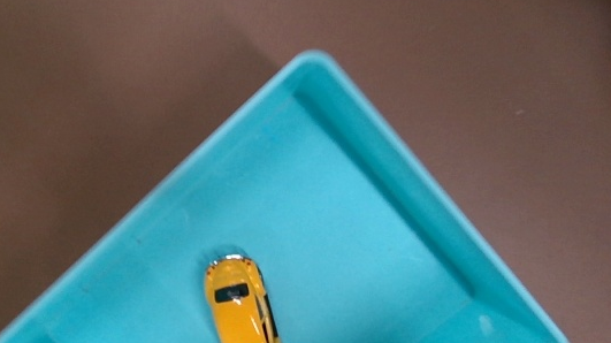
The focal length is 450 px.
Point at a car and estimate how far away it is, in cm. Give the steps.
Location: (244, 320)
Opposite edges: (215, 327), (271, 311)
Apparent size = sqrt((271 - 215)**2 + (327 - 311)**2) = 58 px
Physical size ~ 4.5 cm
Depth = focal length * physical size / apparent size = 450 * 4.5 / 58 = 34.9 cm
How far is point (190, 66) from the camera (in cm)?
33.9
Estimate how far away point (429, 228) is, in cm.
33.7
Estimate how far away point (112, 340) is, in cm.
37.9
